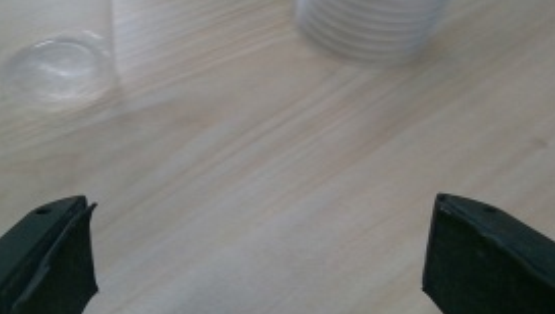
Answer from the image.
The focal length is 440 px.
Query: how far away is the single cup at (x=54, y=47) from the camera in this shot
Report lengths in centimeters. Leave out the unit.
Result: 16.1
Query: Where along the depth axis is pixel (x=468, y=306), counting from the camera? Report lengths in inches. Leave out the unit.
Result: 3.5
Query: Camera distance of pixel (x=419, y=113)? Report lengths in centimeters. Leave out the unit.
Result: 21.2
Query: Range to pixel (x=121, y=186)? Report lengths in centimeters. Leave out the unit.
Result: 15.8
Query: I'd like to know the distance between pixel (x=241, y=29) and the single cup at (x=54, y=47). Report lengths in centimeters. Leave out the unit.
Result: 9.6
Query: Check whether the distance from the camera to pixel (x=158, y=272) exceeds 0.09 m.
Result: yep
